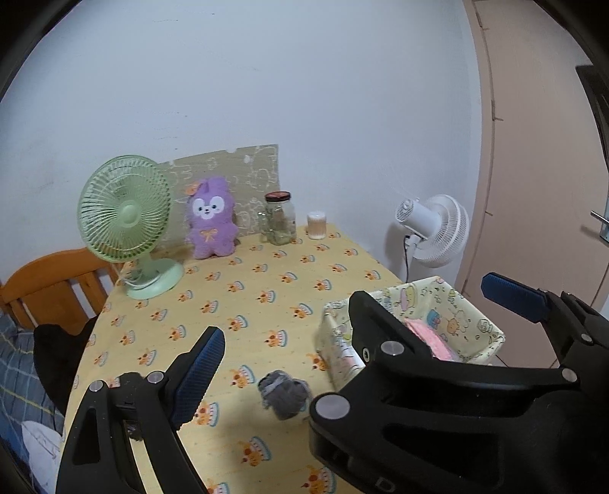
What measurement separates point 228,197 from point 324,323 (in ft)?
1.591

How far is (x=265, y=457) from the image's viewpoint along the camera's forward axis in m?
0.200

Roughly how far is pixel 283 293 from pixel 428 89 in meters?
0.999

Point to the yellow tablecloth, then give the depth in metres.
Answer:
(247, 289), 0.489 metres

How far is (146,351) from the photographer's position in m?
0.327

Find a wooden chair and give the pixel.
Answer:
[50,289]

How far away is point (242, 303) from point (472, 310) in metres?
0.402

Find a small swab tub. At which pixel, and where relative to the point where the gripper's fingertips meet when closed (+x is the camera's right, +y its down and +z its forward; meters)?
(317, 225), offset (0.029, -0.153, 0.549)

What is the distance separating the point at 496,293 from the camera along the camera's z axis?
0.120 metres

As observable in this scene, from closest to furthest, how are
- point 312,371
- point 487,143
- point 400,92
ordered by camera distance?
point 312,371
point 400,92
point 487,143

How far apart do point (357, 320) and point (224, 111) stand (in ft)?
2.275

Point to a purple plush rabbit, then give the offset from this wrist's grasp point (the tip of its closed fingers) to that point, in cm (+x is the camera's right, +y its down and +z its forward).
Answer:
(211,220), offset (-25.4, -15.5, 45.1)

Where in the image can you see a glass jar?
(280,219)

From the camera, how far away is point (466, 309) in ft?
0.876

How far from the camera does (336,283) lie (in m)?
0.497

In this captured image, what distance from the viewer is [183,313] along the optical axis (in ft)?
1.385

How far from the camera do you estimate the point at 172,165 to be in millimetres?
557

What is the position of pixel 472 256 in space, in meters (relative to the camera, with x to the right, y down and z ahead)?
(0.960, -0.054, 1.119)

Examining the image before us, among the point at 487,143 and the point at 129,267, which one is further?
the point at 487,143

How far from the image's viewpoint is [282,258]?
23.68 inches

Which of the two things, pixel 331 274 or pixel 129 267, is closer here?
pixel 331 274

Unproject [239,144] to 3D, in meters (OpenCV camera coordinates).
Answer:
(-0.198, -0.358, 0.604)

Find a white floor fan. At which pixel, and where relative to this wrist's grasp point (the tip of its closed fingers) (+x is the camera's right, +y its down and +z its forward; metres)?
(438,228), offset (0.477, -0.171, 0.622)
